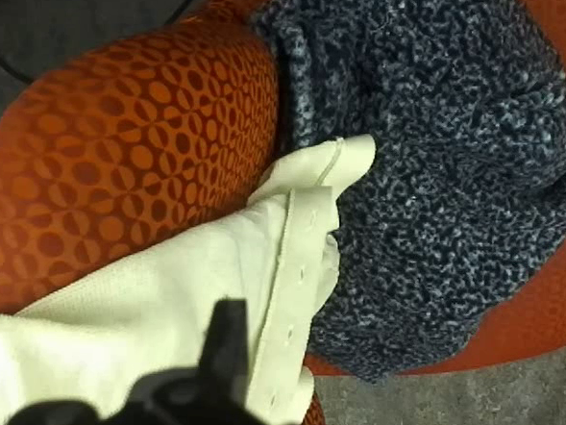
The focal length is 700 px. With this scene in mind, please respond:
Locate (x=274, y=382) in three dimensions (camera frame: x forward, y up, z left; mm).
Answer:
(425, -103, 5)

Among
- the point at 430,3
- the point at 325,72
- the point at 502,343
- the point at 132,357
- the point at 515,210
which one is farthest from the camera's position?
the point at 502,343

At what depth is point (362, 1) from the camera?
61.3 centimetres

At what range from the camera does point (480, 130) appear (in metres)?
0.616

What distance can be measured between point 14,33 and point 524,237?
37.50 inches

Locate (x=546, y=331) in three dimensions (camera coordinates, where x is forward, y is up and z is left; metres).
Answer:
(0.853, -0.146, -0.323)

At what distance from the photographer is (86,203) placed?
350mm

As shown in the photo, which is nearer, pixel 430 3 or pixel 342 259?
pixel 430 3

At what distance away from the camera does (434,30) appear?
2.026 ft

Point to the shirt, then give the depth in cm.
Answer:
(141,309), 34.9 cm

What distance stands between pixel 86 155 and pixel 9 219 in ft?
0.160

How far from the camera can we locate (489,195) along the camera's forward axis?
2.190 ft

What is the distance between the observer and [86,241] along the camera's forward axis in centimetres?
35.1

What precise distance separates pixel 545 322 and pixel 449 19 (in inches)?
16.29

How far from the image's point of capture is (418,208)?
674 millimetres

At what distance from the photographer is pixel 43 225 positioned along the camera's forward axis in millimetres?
346

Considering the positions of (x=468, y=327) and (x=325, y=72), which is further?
(x=468, y=327)

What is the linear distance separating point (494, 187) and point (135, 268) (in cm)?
44.6
